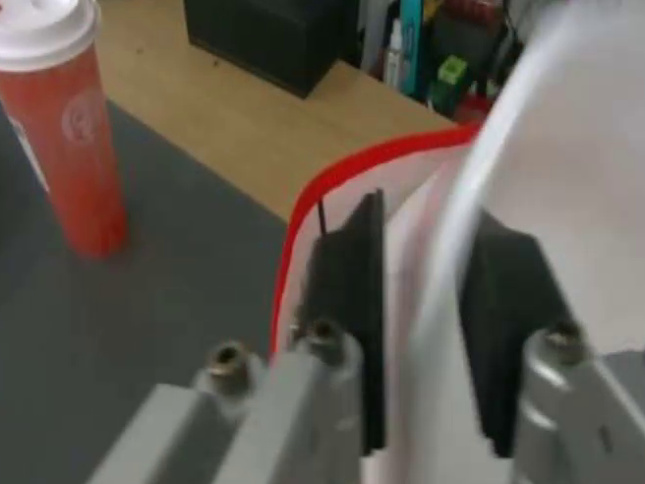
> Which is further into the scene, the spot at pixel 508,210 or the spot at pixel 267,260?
The spot at pixel 267,260
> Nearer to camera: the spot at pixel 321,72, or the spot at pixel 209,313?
The spot at pixel 209,313
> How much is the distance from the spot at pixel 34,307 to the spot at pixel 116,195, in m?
Approx. 0.106 metres
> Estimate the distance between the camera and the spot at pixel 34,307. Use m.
Approx. 0.480 metres
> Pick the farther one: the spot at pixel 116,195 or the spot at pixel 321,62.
The spot at pixel 321,62
